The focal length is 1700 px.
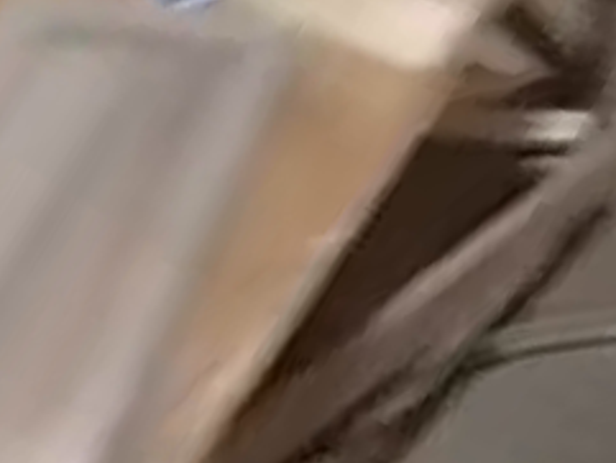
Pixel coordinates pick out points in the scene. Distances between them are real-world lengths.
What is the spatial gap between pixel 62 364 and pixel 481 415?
0.786 m

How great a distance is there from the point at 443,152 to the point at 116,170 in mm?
815

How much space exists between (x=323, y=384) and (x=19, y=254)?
2.323ft

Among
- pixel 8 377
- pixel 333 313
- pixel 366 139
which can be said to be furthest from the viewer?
pixel 333 313

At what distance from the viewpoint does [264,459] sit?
5.478ft

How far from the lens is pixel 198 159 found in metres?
1.100

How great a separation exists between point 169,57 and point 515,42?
2.616 feet

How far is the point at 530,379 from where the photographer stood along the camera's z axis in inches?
69.38

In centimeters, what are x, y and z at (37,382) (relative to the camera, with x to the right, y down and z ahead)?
(-15.9, 8.9, 101.6)

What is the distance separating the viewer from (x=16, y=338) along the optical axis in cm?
102.4

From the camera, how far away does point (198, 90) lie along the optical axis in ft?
3.683

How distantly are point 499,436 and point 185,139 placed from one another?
0.723 meters

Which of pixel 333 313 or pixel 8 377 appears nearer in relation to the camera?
pixel 8 377

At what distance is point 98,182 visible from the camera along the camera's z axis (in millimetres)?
1069

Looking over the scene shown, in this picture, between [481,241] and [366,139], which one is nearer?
[366,139]

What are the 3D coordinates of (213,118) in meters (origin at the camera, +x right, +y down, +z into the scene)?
(-0.061, -0.073, 1.116)

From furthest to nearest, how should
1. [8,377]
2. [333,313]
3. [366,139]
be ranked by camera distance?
[333,313]
[366,139]
[8,377]

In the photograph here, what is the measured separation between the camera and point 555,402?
1.742 meters

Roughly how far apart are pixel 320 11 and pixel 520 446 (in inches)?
22.95

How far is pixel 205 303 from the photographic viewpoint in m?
1.063

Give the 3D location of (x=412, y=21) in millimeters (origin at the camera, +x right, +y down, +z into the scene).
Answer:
(82, -163, 1319)

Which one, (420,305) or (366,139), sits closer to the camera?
(366,139)

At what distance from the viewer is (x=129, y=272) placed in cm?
105.7
